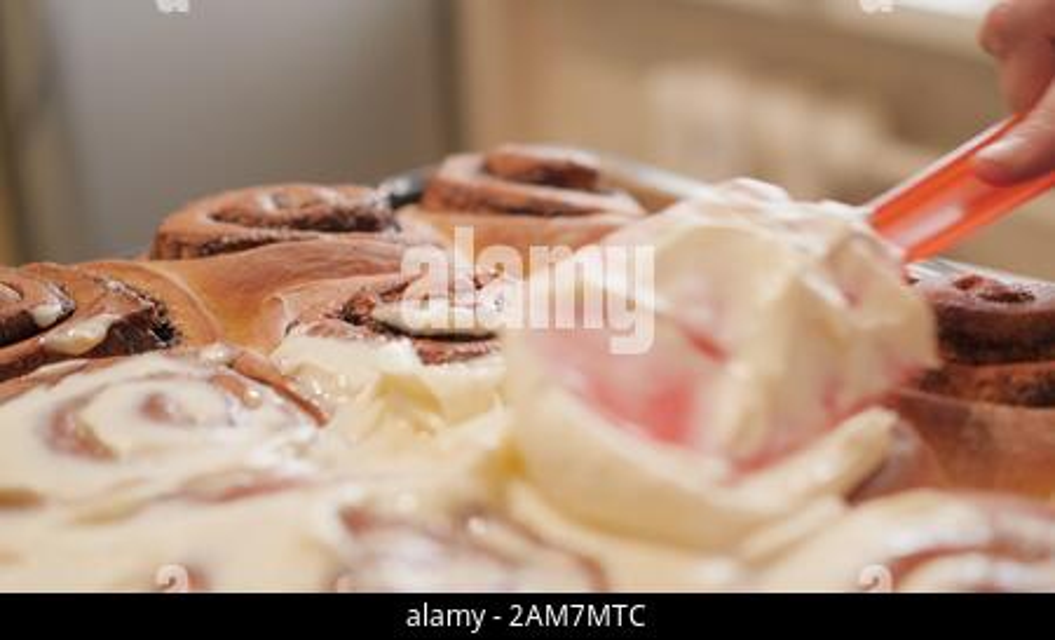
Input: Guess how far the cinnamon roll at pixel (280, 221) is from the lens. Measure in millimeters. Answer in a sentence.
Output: The z-distance from the camera to the cinnamon roll at pixel (280, 221) is 625 mm.
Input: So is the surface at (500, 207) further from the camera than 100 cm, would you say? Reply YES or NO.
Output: NO
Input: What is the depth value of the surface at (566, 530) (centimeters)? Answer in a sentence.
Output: The depth of the surface at (566, 530) is 44.2 cm.
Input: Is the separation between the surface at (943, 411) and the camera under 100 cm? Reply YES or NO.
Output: YES
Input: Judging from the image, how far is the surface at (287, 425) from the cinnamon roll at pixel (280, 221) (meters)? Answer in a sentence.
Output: The surface at (287, 425) and the cinnamon roll at pixel (280, 221) sit about 0.144 m from each other.
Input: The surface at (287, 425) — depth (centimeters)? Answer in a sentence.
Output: From the viewpoint of this photo, the surface at (287, 425) is 49.0 cm away.
